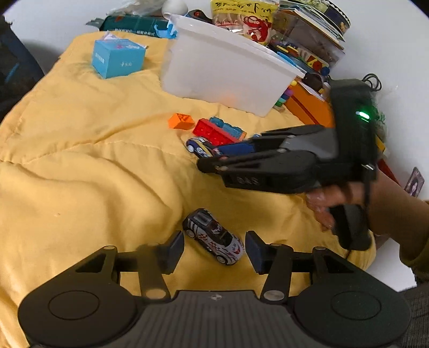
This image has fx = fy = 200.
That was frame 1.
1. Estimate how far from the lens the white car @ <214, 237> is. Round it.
~16 cm
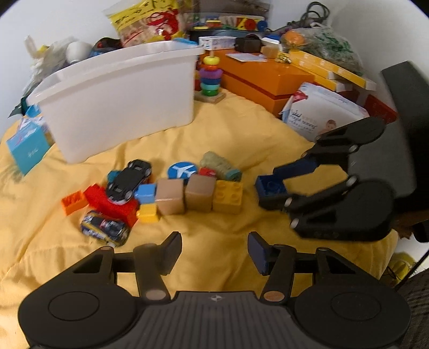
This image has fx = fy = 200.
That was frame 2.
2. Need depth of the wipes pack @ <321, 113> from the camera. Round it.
~28 cm
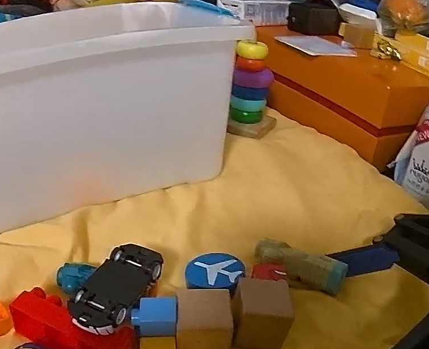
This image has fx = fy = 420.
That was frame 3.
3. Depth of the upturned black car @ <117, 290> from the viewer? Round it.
~21 cm
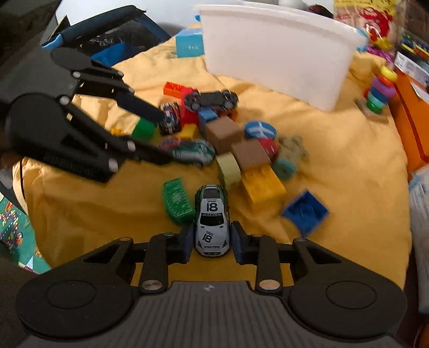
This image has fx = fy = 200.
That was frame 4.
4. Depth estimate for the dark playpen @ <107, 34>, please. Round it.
~78 cm
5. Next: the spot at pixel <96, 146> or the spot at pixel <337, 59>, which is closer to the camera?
the spot at pixel <96, 146>
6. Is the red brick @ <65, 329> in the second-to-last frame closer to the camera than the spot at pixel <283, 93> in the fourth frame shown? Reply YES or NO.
YES
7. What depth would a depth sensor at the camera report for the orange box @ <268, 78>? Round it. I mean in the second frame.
~33 cm
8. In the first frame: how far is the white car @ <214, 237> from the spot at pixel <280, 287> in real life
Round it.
~10 cm
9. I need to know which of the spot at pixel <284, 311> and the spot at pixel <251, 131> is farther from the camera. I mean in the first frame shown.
the spot at pixel <251, 131>
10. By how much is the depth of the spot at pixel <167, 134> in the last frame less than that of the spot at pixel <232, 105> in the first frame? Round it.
13 cm
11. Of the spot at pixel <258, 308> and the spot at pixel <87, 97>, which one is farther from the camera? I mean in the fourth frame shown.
the spot at pixel <87, 97>
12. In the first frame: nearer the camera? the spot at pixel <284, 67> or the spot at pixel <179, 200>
the spot at pixel <179, 200>
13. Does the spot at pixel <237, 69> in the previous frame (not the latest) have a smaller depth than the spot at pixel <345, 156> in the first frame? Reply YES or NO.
NO
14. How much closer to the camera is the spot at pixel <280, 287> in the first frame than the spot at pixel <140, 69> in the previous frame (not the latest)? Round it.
21 cm
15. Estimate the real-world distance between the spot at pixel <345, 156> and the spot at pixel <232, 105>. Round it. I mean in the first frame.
~28 cm
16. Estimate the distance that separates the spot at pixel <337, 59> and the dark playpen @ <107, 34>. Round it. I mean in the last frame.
~116 cm
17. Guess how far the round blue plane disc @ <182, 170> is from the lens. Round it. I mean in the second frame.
~24 cm
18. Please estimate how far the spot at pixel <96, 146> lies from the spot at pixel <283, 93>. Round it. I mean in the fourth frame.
~27 cm
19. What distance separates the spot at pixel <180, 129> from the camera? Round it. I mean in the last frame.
~23 cm
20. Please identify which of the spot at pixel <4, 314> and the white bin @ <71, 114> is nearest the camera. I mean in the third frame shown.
the spot at pixel <4, 314>
